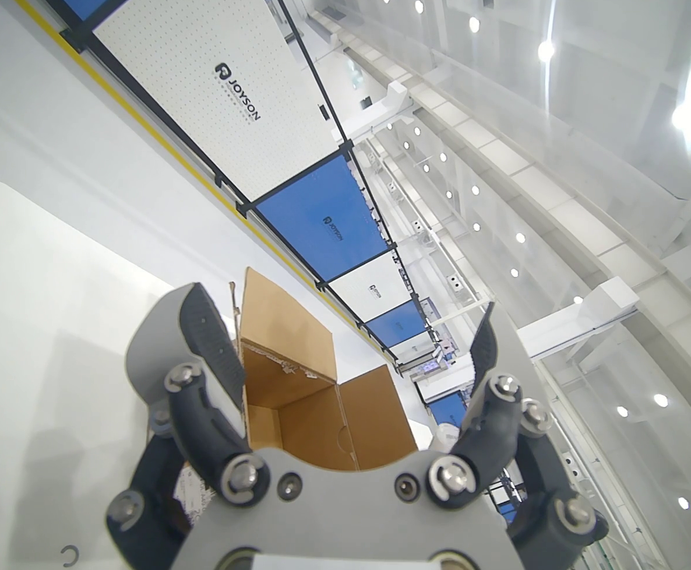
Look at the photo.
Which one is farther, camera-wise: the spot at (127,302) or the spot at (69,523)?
spot at (127,302)

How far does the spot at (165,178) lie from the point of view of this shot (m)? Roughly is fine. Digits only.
1.7

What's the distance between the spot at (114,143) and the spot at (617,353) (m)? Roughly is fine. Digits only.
7.1

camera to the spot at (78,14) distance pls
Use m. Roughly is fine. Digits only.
1.4

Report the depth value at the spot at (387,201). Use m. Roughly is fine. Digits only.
7.4

